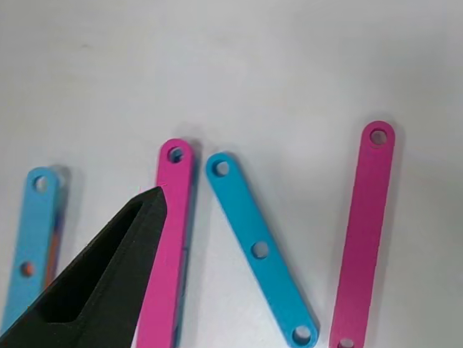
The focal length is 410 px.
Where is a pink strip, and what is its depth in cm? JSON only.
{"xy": [377, 144], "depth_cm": 21.6}
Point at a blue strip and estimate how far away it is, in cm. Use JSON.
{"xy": [249, 227], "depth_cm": 22.1}
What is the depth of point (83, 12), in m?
0.25
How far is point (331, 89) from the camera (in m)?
0.23
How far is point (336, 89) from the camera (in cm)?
22.6
